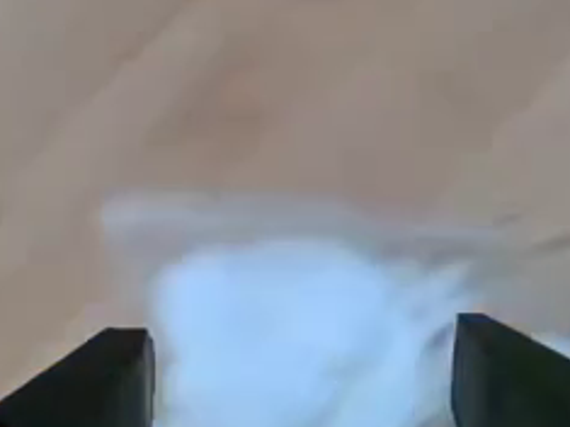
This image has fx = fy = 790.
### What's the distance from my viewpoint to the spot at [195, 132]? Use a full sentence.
From the viewpoint of this photo, the spot at [195, 132] is 8.7 inches away.

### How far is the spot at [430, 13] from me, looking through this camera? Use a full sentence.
The distance between the lens and the spot at [430, 13] is 8.9 inches.

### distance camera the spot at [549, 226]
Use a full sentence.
The photo places the spot at [549, 226] at a depth of 8.0 inches.

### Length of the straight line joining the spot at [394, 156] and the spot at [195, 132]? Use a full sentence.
The distance from the spot at [394, 156] to the spot at [195, 132] is 2.2 inches.

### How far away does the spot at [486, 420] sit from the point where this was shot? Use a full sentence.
In this image, the depth of the spot at [486, 420] is roughly 3.8 inches.

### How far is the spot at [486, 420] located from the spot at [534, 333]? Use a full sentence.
The distance separating the spot at [486, 420] and the spot at [534, 333] is roughly 4.2 inches.

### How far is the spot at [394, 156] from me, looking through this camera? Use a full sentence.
Seen from the camera, the spot at [394, 156] lies at a depth of 8.4 inches.

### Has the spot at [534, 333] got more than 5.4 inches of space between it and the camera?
yes

